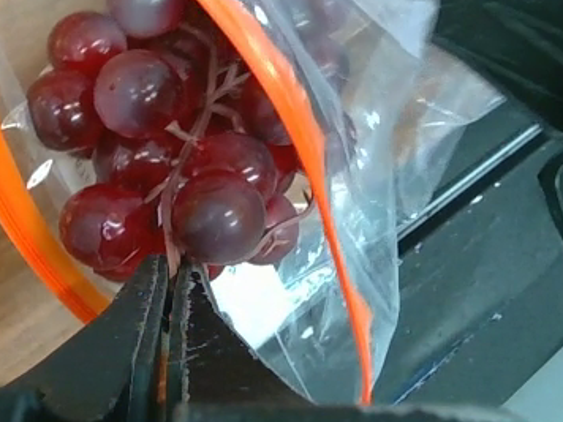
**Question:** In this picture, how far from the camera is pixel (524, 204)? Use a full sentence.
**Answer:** The estimated depth of pixel (524, 204) from the camera is 0.342 metres.

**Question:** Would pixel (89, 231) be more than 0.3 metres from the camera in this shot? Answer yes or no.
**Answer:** no

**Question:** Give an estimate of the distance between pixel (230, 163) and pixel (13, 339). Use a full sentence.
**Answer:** The actual distance between pixel (230, 163) and pixel (13, 339) is close to 0.113 metres.

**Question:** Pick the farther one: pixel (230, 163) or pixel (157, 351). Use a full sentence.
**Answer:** Between pixel (230, 163) and pixel (157, 351), the greater distance from the camera belongs to pixel (230, 163).

